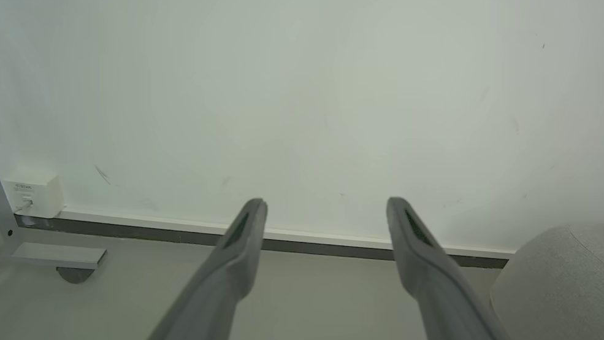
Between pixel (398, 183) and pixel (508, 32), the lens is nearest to pixel (508, 32).
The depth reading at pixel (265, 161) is 67.1 centimeters.
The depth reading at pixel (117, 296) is 61.3 centimeters.
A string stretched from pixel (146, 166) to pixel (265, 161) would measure 25.8 centimeters.
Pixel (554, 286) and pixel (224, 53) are 70.6 centimeters apart.
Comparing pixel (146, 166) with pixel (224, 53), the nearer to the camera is pixel (224, 53).
